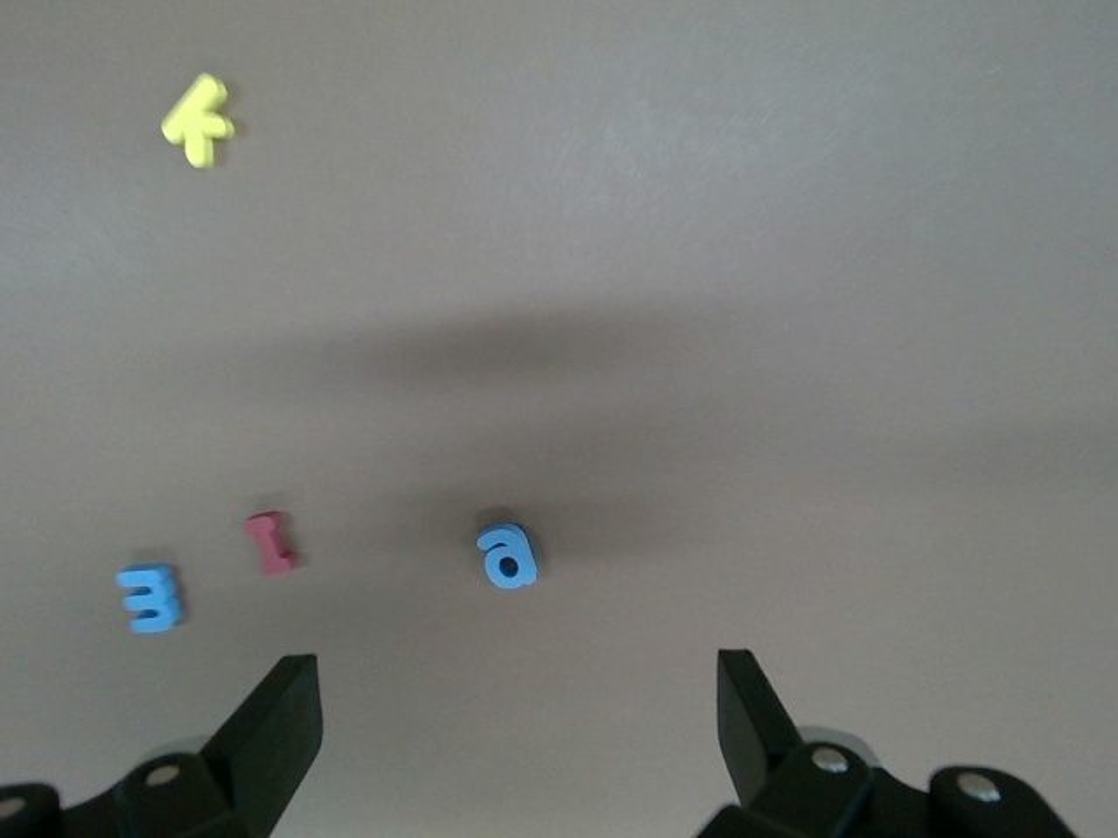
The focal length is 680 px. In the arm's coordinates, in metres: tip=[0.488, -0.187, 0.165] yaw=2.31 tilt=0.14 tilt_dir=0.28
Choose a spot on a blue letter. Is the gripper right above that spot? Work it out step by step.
Blue letter: at (505, 556)
Going straight down, the gripper lands at: (560, 457)
Offset right in the picture ≈ -0.028 m
Offset up in the picture ≈ -0.050 m
Picture right, in the arm's axes = (cos(yaw), sin(yaw)) = (cos(2.31), sin(2.31)) = (-0.674, 0.739)
Picture up, in the arm's axes = (-sin(yaw), cos(yaw)) = (-0.739, -0.674)
Move = offset right × picture right + offset up × picture up = -0.028 × (-0.674, 0.739) + (-0.050) × (-0.739, -0.674) = (0.056, 0.013) m
New position = tip + move = (0.488, -0.187) + (0.056, 0.013) = (0.544, -0.174) m
Length of the move = √(0.056² + 0.013²) = 0.057 m
Lined up (within 0.02 m)? 0.057 ≥ 0.02, so no
